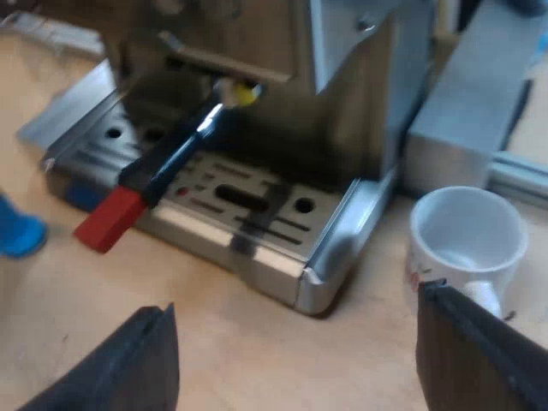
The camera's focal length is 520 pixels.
Guess how far the mug at x=467, y=235 is from the lens. Close to 0.446 m.
Guess how far pixel x=479, y=125 is from the lens. Close to 0.483 m.
Guess how far pixel x=215, y=176 is from the lens. Close to 0.496 m.
Guess how far pixel x=169, y=260 is from the lens. Close to 0.506 m.
